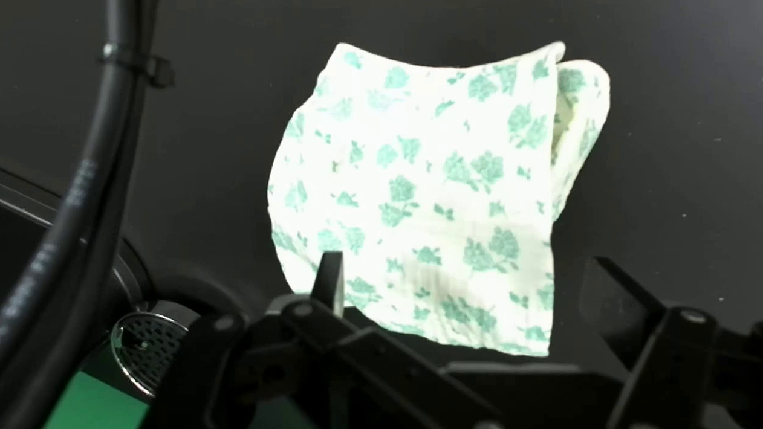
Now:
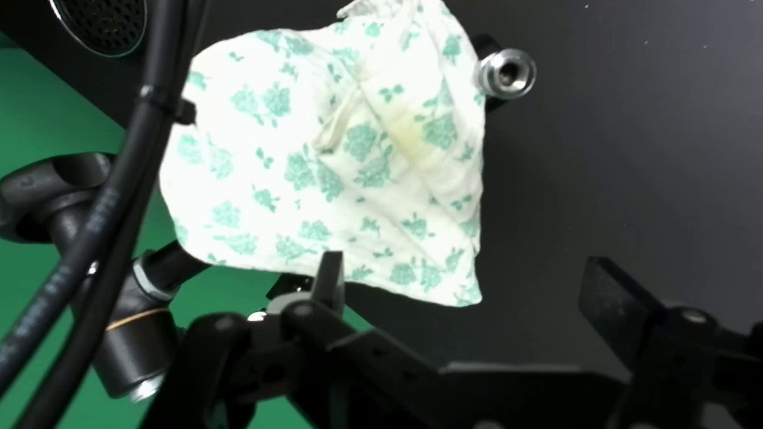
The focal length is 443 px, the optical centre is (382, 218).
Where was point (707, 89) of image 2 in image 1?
out of view
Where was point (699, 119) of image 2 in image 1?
out of view
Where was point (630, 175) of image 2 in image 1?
out of view
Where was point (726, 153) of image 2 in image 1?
out of view
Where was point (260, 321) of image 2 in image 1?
on the gripper
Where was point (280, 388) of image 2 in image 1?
on the gripper
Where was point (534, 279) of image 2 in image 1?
out of view
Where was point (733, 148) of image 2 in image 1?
out of view
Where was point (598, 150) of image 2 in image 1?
out of view
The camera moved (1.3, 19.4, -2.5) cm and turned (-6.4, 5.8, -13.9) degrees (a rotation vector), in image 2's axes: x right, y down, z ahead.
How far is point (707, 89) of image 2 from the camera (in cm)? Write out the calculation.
Same point in image 1: out of view, so can't triangulate
Estimated depth ≈ 29.1 cm
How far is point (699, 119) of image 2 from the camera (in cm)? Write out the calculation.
Same point in image 1: out of view, so can't triangulate
Estimated depth ≈ 30.0 cm
